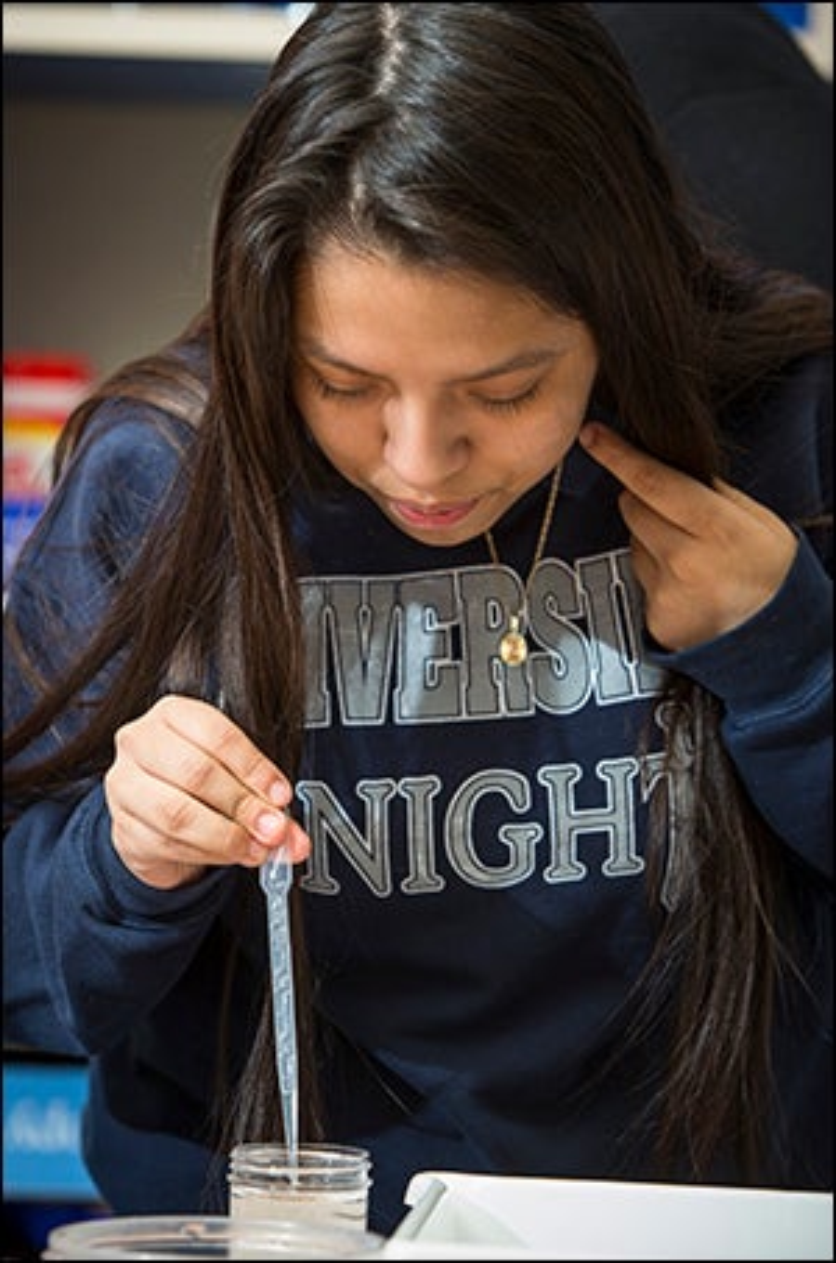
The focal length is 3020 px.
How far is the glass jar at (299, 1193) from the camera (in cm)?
109.4
